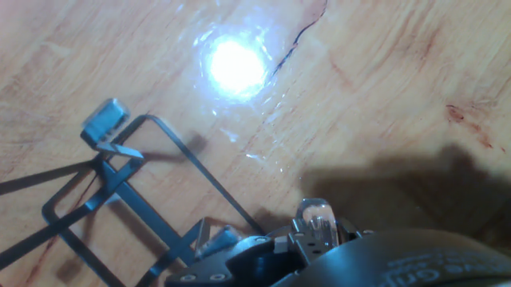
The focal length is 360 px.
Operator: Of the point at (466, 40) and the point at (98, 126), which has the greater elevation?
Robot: the point at (98, 126)
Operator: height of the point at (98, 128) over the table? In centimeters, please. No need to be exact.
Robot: 13 centimetres
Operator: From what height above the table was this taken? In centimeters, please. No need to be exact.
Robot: 30 centimetres
